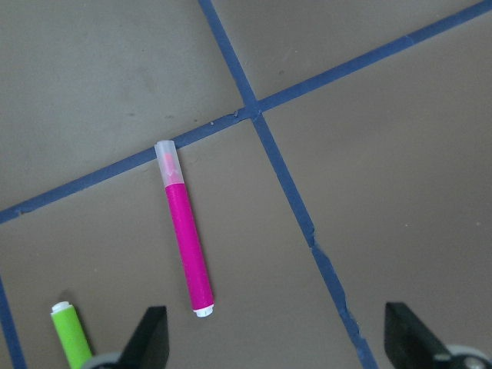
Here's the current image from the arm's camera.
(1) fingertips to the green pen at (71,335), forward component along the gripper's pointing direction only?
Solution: About 9.2 cm
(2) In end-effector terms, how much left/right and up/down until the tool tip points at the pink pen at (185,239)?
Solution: 5.8 cm to the left, 0.6 cm up
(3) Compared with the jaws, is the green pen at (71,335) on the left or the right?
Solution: Left
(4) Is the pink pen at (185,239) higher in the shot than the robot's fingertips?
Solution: Yes
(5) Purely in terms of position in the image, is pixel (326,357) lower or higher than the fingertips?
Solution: Lower
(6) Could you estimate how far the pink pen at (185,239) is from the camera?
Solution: About 26.4 cm
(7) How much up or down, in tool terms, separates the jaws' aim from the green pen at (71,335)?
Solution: 6.3 cm down
